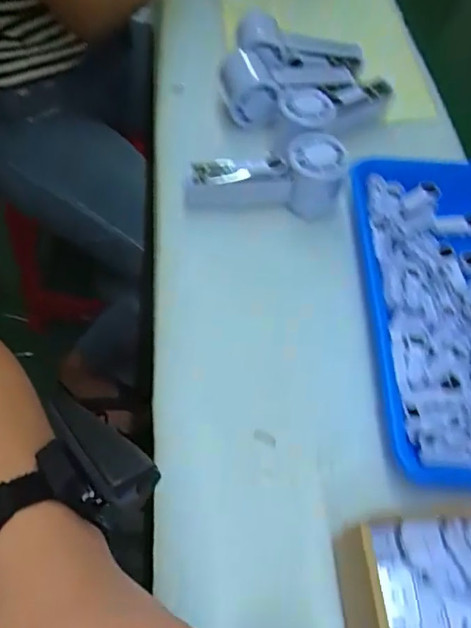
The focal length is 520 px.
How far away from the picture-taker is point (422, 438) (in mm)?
398

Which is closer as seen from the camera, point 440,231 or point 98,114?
point 440,231

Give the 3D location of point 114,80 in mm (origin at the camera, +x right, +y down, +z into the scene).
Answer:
(-188, -363, 828)

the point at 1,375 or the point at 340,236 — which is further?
the point at 340,236

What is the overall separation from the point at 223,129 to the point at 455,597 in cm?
50.6

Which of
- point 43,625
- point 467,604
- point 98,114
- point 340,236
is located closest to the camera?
point 43,625

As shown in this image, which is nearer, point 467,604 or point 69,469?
point 69,469

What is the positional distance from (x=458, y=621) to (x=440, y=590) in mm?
20

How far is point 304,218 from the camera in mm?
520

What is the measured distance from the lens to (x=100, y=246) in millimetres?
860

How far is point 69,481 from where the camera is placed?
9.78 inches

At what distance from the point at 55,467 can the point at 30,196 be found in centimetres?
67.0

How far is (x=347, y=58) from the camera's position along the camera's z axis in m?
0.63

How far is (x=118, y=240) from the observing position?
0.82 metres

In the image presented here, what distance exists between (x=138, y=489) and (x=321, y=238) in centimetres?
33.8

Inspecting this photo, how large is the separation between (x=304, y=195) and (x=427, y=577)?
1.112 ft

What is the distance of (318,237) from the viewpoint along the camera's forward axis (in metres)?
0.52

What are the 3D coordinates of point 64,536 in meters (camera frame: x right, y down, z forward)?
(-0.080, 0.105, 0.241)

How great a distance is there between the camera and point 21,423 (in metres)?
0.31

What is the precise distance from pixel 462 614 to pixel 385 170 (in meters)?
0.40

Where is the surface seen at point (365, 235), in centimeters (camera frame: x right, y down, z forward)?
(12.7, -7.6, 51.3)

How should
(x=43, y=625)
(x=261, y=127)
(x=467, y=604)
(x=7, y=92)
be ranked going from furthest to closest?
1. (x=7, y=92)
2. (x=261, y=127)
3. (x=467, y=604)
4. (x=43, y=625)

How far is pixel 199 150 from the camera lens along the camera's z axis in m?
0.66
